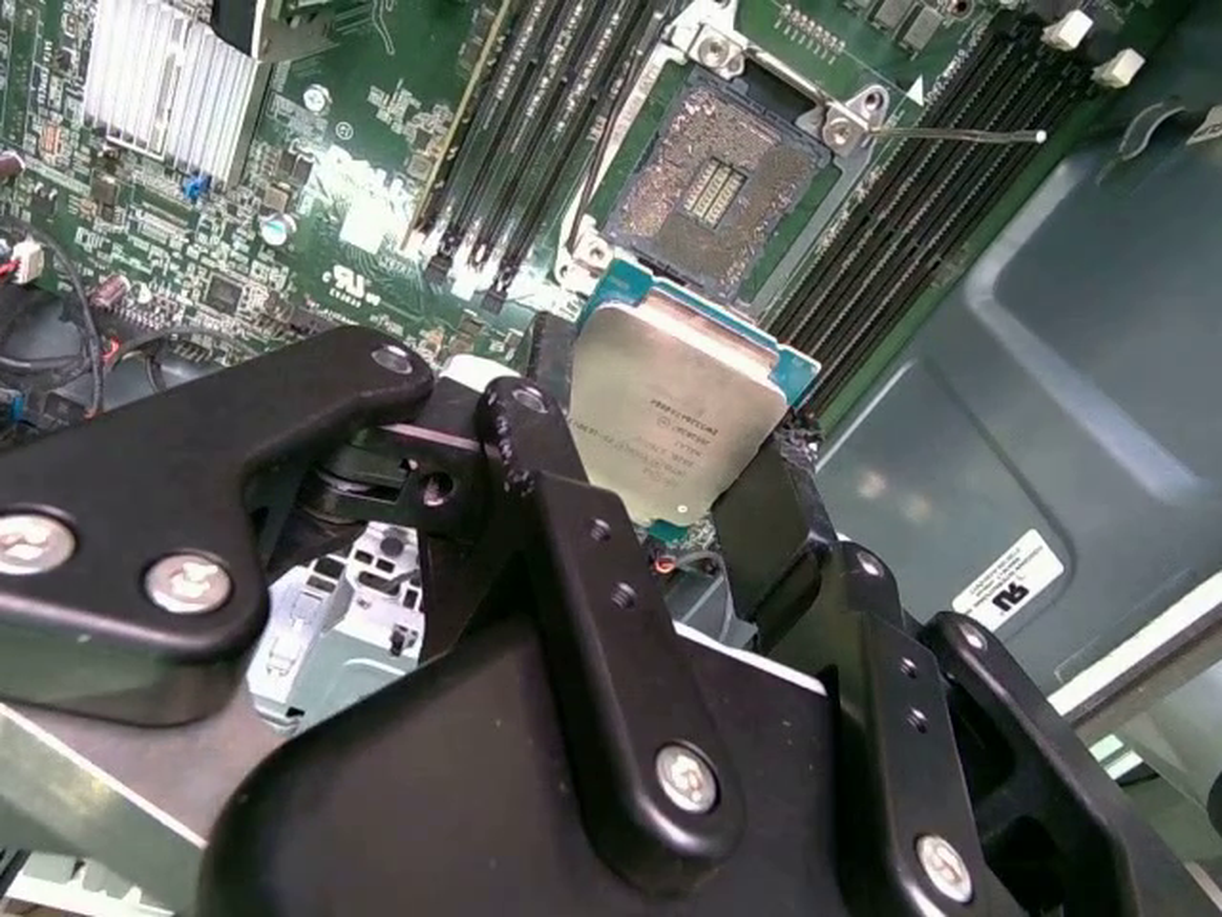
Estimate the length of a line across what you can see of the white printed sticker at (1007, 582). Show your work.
True size ≈ 1.3 cm
Endpoints: (992, 566), (1026, 602)
Apparent size = √((1026 - 992)² + (602 - 566)²) = 50 px
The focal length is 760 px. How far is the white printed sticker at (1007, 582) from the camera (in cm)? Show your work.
Depth = focal length · true size / apparent size = 760 · 1.3 / 50 = 19.8 cm
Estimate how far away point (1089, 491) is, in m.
0.18
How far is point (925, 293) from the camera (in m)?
0.26
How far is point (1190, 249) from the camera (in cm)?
18.7
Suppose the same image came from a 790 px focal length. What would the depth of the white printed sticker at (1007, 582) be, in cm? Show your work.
Depth = focal length · true size / apparent size = 790 · 1.3 / 50 = 20.5 cm
